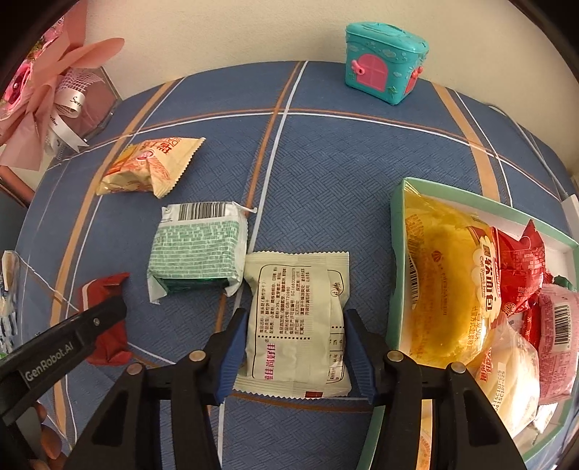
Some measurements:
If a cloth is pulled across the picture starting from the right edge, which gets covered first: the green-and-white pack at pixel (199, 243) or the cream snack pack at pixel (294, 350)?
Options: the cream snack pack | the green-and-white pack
the cream snack pack
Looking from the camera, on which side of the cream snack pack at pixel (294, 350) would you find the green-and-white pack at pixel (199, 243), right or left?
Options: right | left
left
